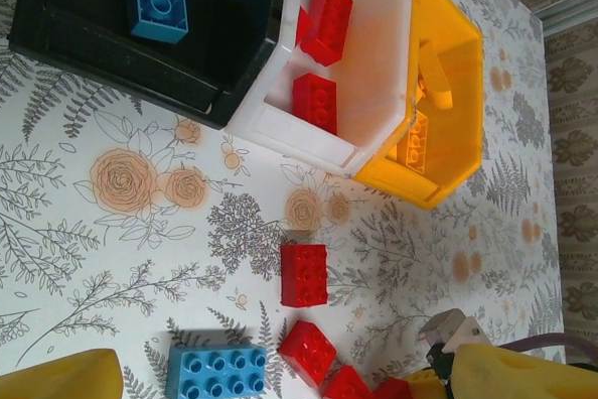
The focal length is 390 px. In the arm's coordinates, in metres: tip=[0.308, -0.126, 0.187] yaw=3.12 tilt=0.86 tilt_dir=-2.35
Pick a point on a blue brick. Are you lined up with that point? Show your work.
Blue brick: pixel (205, 375)
Going straight down, the gripper lands at: (101, 312)
Offset right in the picture ≈ 0.060 m
Offset up in the picture ≈ -0.042 m
Picture right, in the arm's axes = (cos(yaw), sin(yaw)) = (cos(3.12), sin(3.12)) = (-1.000, 0.022)
Picture up, in the arm's axes = (-sin(yaw), cos(yaw)) = (-0.022, -1.000)
Move = offset right · picture right + offset up · picture up = 0.060 · (-1.000, 0.022) + (-0.042) · (-0.022, -1.000) = (-0.059, 0.043) m
New position = tip + move = (0.308, -0.126) + (-0.059, 0.043) = (0.249, -0.083) m
Distance to move = √((-0.059)² + 0.043²) = 0.073 m
Lined up (within 0.02 m)? 0.073 ≥ 0.02, so no
